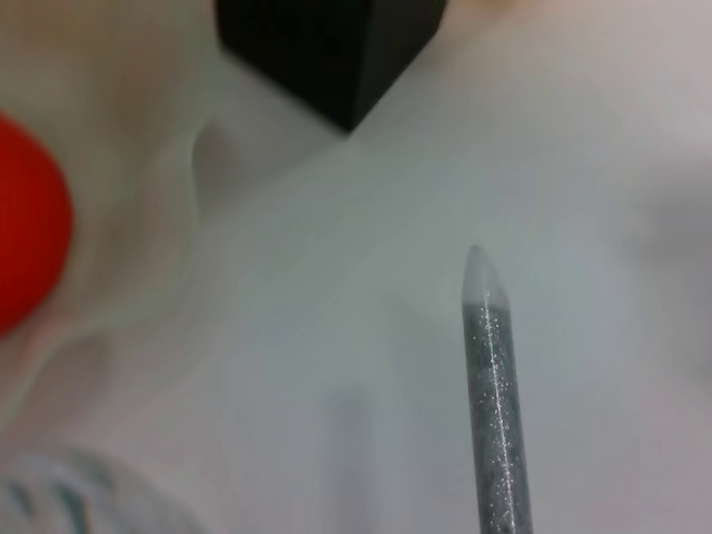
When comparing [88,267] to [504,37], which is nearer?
[88,267]

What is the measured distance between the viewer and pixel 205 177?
0.29 m

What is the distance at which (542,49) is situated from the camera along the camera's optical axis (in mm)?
331

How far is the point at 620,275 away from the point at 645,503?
0.302ft

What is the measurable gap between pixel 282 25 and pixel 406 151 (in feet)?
0.26

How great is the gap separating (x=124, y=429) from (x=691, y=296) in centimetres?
23.5

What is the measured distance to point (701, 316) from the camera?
287 millimetres

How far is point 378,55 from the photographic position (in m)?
0.26

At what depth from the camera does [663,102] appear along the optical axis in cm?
32.6

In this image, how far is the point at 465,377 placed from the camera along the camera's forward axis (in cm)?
26.7

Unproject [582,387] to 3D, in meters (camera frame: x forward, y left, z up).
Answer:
(0.271, -0.093, -0.047)

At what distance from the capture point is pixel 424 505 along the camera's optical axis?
0.25 meters

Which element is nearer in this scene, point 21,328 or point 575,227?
point 21,328

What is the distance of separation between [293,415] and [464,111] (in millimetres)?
159

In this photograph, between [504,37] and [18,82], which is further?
[504,37]

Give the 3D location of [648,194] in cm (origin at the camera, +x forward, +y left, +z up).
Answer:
(30.7, -13.4, 3.4)

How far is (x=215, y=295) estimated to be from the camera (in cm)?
27.0

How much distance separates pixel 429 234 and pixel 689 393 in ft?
0.40

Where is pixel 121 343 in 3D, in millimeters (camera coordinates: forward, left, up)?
(259, 86, -28)

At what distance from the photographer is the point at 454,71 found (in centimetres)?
32.1

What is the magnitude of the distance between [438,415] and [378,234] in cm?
7.9
